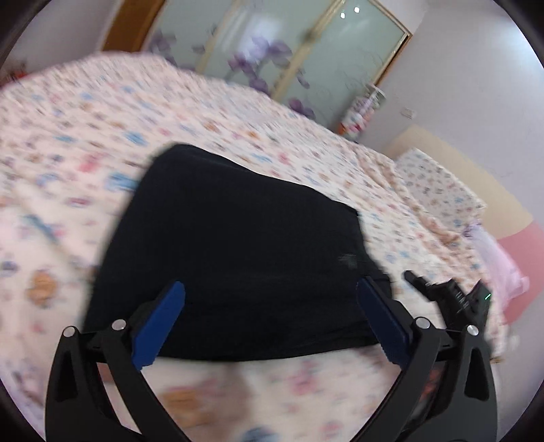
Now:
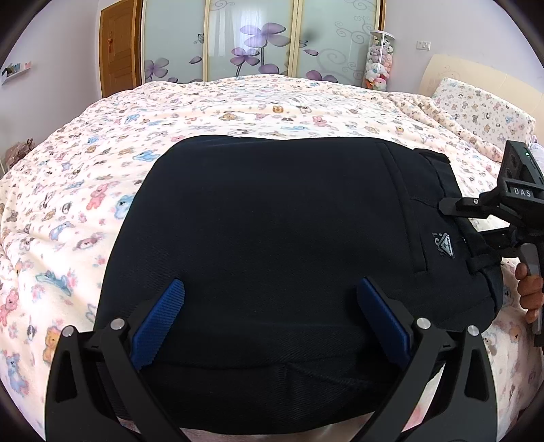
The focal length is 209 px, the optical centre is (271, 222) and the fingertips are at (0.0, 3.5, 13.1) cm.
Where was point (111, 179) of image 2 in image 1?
[101, 149]
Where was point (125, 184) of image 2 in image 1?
[117, 161]
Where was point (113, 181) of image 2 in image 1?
[104, 151]
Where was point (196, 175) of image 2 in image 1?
[186, 182]
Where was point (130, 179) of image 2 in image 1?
[120, 156]
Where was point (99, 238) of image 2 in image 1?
[90, 202]
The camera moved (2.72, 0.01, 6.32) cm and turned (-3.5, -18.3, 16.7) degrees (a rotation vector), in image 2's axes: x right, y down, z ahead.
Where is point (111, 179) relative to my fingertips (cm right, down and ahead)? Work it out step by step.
Same point in image 1: (101, 149)
Lens distortion: too large to triangulate
Estimated depth: about 21.6 cm
Right of the camera: about -21.6 cm
Down from the camera: about -5.7 cm
Offset = (right, down, depth) - fingertips = (-21.6, -5.7, 21.6) - (0.0, 3.5, 13.1) = (-21.6, -9.2, 8.5) cm
Between the fingers? no
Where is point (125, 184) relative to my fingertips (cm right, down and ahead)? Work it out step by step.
Same point in image 1: (117, 161)
Lens distortion: too large to triangulate
Estimated depth: about 20.2 cm
Right of the camera: about -17.3 cm
Down from the camera: about -4.5 cm
Offset = (right, down, depth) - fingertips = (-17.3, -4.5, 20.2) - (0.0, 3.5, 13.1) = (-17.3, -8.0, 7.1) cm
Between the fingers? no
